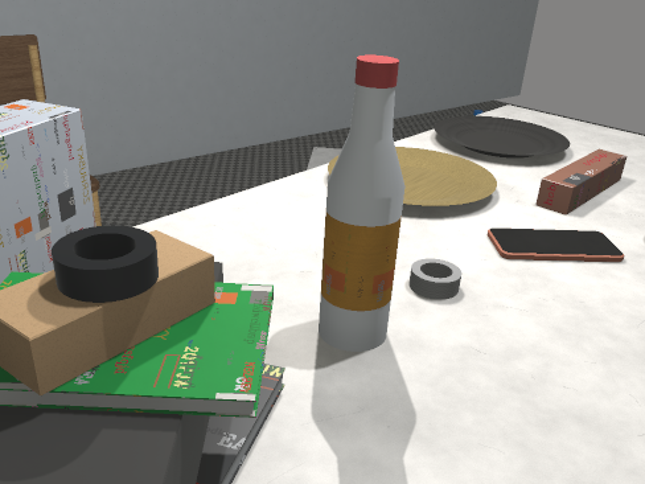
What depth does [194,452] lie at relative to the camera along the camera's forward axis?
1.210ft

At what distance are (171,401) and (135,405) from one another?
18mm

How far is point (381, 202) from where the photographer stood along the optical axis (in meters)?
0.478

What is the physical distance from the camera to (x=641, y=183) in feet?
3.149

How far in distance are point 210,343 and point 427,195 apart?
1.800 feet

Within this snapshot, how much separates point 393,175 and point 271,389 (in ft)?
0.592

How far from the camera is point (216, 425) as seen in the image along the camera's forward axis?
16.66 inches

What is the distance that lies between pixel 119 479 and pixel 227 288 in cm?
15.5

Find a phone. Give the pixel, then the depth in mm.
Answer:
[554, 245], 726 mm

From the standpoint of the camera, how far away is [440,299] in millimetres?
620

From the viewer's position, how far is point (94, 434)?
1.005 feet

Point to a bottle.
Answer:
(362, 216)

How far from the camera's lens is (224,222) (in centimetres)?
75.1

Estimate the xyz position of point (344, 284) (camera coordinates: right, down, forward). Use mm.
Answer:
(17, 34, 510)

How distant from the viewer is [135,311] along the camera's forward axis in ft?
1.133

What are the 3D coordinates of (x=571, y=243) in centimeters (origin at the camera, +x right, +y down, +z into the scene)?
(28.4, 0.2, 73.2)
